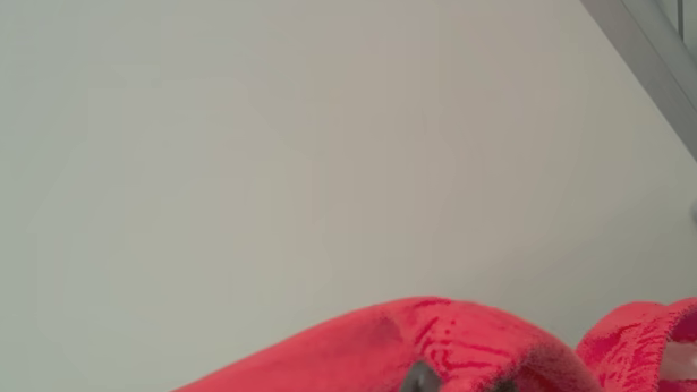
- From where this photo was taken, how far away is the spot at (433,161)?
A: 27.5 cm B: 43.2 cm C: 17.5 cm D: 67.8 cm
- B
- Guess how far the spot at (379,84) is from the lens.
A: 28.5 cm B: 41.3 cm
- B
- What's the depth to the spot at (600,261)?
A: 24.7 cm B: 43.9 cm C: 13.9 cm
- B
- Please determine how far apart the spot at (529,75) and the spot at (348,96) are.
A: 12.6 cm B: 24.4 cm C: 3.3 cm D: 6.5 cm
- A
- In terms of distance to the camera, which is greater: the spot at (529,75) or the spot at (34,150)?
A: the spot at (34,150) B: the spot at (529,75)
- A
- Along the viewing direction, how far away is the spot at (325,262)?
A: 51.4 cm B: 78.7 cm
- A
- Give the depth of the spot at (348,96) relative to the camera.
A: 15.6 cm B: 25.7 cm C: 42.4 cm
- C
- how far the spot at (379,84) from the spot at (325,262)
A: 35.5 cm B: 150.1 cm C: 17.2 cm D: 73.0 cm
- C
